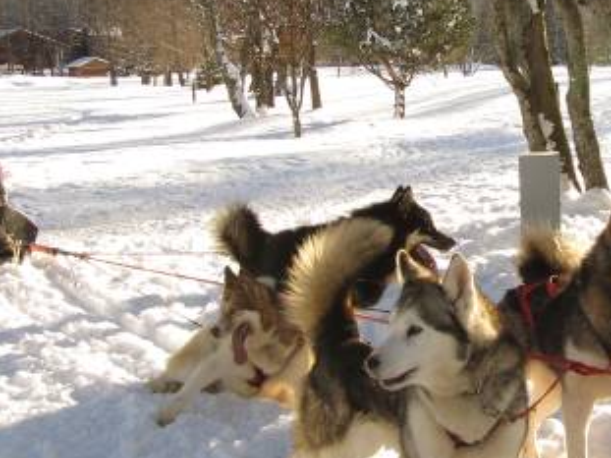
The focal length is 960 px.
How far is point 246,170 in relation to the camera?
16.5m

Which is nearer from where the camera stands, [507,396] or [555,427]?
[507,396]

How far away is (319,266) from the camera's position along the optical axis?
13.3ft

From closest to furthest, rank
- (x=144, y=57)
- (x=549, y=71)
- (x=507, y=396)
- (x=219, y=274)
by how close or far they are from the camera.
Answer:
(x=507, y=396)
(x=219, y=274)
(x=549, y=71)
(x=144, y=57)

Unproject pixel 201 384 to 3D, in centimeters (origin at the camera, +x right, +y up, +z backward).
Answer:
(-55, -84, -533)

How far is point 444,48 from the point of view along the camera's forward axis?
37.0 m

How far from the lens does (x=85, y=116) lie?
36.3 m

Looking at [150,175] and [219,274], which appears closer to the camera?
[219,274]

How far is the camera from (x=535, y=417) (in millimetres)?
4351

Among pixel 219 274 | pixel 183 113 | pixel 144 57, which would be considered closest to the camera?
pixel 219 274

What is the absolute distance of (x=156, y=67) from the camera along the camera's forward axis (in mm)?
78881

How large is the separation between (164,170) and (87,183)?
1650mm

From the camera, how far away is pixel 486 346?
3418 millimetres

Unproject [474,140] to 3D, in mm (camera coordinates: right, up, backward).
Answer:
(3436, 1806, -19292)

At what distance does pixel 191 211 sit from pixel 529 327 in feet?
28.5

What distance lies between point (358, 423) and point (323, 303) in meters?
0.55

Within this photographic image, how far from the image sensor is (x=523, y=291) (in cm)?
443

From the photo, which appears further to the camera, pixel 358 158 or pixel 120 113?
pixel 120 113

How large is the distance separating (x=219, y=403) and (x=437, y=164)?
11.3m

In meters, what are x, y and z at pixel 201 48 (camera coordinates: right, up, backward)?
(-5.59, 10.00, -55.08)

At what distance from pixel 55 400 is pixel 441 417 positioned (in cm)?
290

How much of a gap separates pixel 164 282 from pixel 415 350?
5.39m

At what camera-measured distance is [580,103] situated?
11.3 metres
